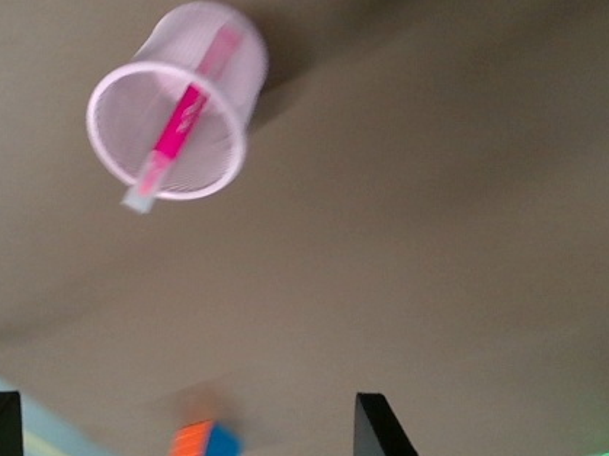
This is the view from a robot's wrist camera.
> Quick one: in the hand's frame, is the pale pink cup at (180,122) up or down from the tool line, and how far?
up by 0.088 metres
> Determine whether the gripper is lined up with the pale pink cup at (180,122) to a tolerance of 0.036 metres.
no
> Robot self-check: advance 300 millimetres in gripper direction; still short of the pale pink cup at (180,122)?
no
